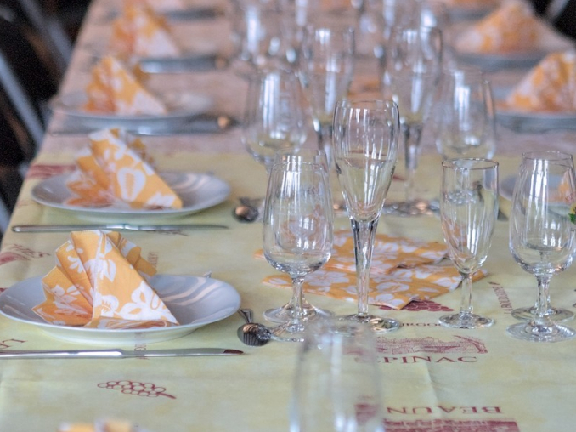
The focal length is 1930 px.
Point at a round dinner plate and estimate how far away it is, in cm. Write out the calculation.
Pixel: (177, 180)
Edges: (33, 197), (228, 194)
Size in the image = √((228 - 33)² + (197 - 194)²) = 195 px
True size ≈ 19.1 cm
Depth = focal length × true size / size in the image = 1930 × 19.1 / 195 = 189.0 cm
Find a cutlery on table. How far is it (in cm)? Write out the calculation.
Pixel: (114, 226)
Edges: (12, 228), (227, 226)
Size in the image = √((227 - 12)² + (228 - 226)²) = 215 px
True size ≈ 20.3 cm
Depth = focal length × true size / size in the image = 1930 × 20.3 / 215 = 182.2 cm
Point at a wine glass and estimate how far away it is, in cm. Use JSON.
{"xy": [337, 424], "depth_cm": 126.5}
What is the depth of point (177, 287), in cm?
162.5
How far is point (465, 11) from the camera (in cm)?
318.2
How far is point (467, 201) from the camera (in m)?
1.552
